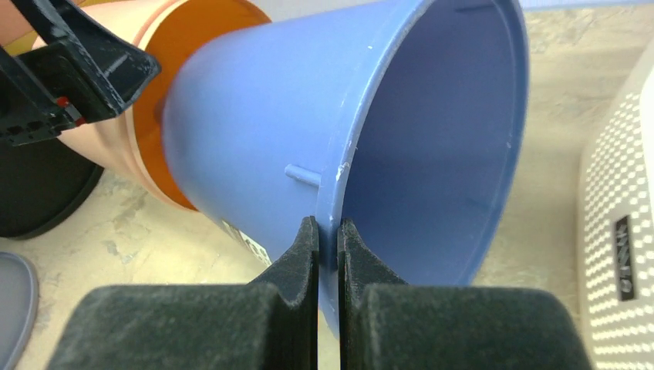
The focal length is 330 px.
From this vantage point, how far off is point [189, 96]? ~23.7 cm
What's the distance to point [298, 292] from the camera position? ~7.2 cm
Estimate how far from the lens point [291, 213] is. ~15.7 cm
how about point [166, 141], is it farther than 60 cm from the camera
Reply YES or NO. NO
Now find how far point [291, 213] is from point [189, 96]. ~14.0 cm
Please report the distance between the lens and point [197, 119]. ~22.6 cm
